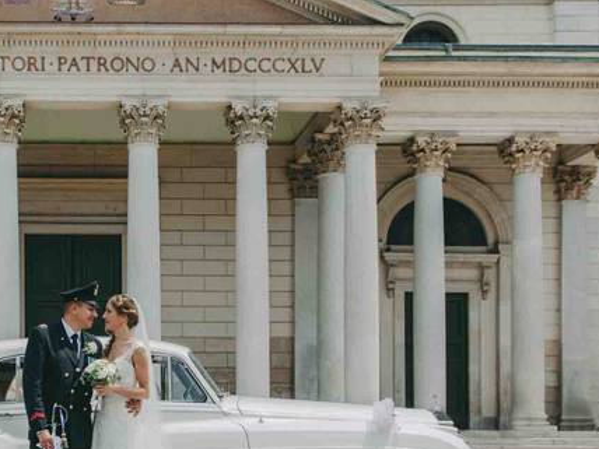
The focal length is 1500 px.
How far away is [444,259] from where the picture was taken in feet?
101

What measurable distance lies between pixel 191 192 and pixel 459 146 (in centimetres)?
571

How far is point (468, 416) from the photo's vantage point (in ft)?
107

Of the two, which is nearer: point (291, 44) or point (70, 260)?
point (291, 44)

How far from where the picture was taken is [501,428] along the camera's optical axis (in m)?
32.2

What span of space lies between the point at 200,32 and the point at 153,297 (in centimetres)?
472

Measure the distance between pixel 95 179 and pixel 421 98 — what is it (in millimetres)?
7240

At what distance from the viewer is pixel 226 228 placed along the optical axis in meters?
31.8

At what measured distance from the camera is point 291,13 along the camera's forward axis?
87.0ft

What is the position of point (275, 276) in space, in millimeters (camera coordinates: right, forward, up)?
(-518, 31500, -1084)

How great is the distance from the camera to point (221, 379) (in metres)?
31.6

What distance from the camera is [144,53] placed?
26324mm

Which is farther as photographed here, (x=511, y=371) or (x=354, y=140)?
(x=511, y=371)

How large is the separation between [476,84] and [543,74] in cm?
128

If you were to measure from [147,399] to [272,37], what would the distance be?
15.4 metres

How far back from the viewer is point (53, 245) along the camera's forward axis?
104ft

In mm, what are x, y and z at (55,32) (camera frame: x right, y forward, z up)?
(-4285, 25964, 3366)

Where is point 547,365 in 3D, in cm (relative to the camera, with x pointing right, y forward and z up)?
(516, 3181, -294)

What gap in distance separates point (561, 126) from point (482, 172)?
336 cm

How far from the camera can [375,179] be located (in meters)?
29.0
